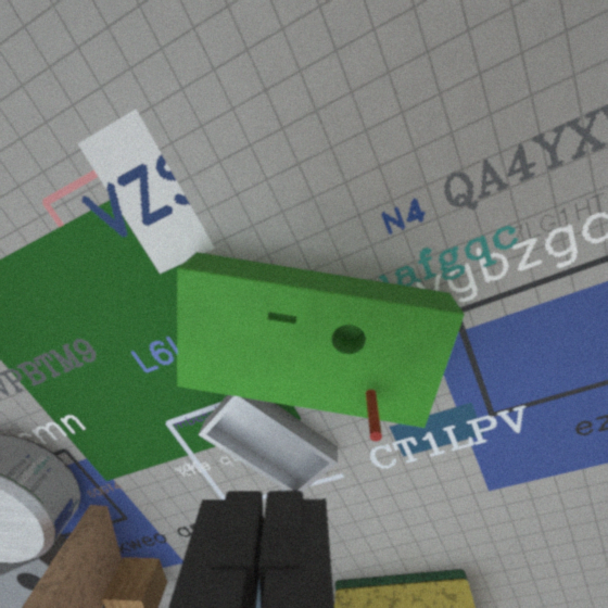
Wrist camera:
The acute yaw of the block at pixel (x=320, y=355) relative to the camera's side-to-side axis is 8°.
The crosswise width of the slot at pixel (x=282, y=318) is 0.4cm.
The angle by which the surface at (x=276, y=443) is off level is 0°.
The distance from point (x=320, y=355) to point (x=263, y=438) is 8.5cm.
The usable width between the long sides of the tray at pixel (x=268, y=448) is 3.3cm.
